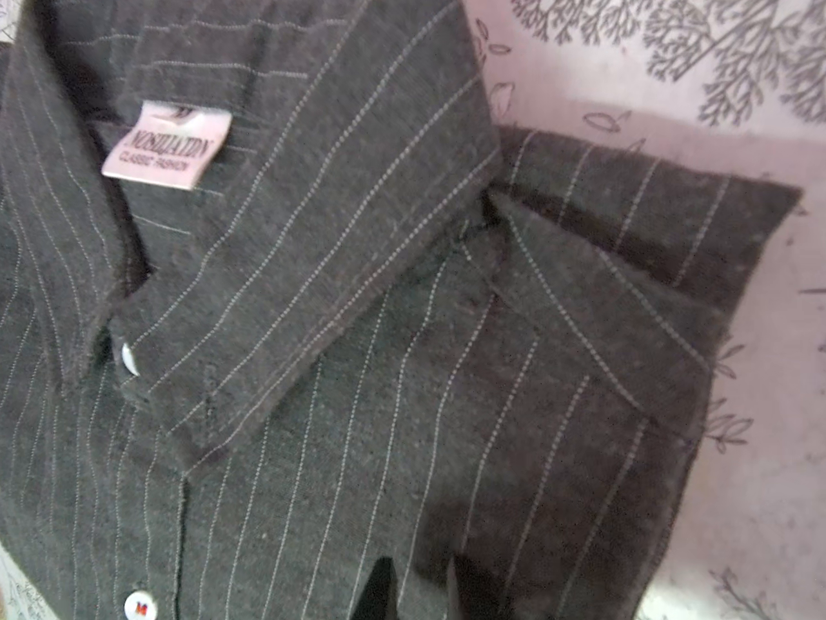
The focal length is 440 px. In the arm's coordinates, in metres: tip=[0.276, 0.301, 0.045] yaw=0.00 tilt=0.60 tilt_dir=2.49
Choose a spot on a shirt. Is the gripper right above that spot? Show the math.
Shirt: at (413, 324)
Where the gripper would land: (431, 567)
Error right in the picture: about -0.007 m
Error up in the picture: about 0.052 m
Picture right, in the arm's axes = (cos(yaw), sin(yaw)) = (cos(0.00), sin(0.00)) = (1.000, 0.000)
Picture up, in the arm's axes = (-sin(yaw), cos(yaw)) = (0.000, 1.000)
Move = error right * picture right + error up * picture up = -0.007 * (1.000, 0.000) + 0.052 * (0.000, 1.000) = (-0.007, 0.052) m
Target = tip + move = (0.276, 0.301) + (-0.007, 0.052) = (0.269, 0.353) m
Length of the move = sqrt((-0.007)^2 + 0.052^2) = 0.052 m
Lined up (within 0.02 m)? 0.052 >= 0.02, so no
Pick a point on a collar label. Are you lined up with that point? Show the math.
Collar label: at (177, 135)
Where the gripper would land: (431, 567)
Error right in the picture: about -0.068 m
Error up in the picture: about 0.097 m
Picture right, in the arm's axes = (cos(yaw), sin(yaw)) = (cos(0.00), sin(0.00)) = (1.000, 0.000)
Picture up, in the arm's axes = (-sin(yaw), cos(yaw)) = (0.000, 1.000)
Move = error right * picture right + error up * picture up = -0.068 * (1.000, 0.000) + 0.097 * (0.000, 1.000) = (-0.068, 0.097) m
Target = tip + move = (0.276, 0.301) + (-0.068, 0.097) = (0.208, 0.398) m
Length of the move = sqrt((-0.068)^2 + 0.097^2) = 0.118 m
Lined up (within 0.02 m)? 0.118 >= 0.02, so no
